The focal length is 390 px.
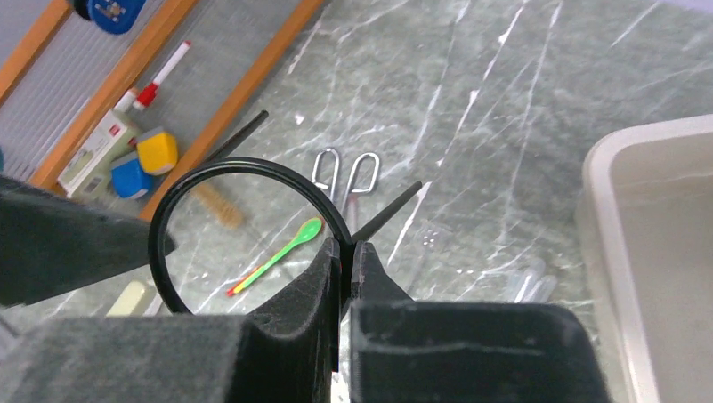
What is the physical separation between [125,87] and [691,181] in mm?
530

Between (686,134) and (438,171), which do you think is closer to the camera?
(686,134)

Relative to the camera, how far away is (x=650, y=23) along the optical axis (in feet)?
1.259

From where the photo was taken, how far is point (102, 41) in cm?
37.9

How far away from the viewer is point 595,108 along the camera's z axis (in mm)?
384

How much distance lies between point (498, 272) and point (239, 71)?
406 mm

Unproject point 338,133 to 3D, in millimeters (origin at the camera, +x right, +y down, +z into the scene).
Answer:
(-21, -80, 458)

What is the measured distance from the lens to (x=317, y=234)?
1.443 ft

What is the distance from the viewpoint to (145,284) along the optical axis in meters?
0.458

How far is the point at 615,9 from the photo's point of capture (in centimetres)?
39.6

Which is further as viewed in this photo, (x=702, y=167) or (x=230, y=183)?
(x=230, y=183)

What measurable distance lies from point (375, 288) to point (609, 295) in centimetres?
20.8

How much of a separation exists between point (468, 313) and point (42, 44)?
1.691ft

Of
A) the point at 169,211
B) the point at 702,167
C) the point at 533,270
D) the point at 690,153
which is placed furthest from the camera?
the point at 533,270

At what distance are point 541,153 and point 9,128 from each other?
21.19 inches

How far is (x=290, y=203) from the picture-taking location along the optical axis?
1.507 ft

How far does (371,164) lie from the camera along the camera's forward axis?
0.441m

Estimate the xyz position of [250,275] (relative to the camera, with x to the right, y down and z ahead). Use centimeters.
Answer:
(-12.2, 8.5, 45.0)

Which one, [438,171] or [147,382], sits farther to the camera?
[438,171]

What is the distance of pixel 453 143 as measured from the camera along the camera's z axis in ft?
1.372

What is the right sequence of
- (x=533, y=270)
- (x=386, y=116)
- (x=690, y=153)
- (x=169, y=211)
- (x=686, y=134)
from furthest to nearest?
1. (x=386, y=116)
2. (x=533, y=270)
3. (x=690, y=153)
4. (x=686, y=134)
5. (x=169, y=211)

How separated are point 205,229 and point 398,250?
0.802 ft

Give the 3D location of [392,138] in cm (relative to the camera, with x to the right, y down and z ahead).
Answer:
(4.2, -7.2, 43.9)
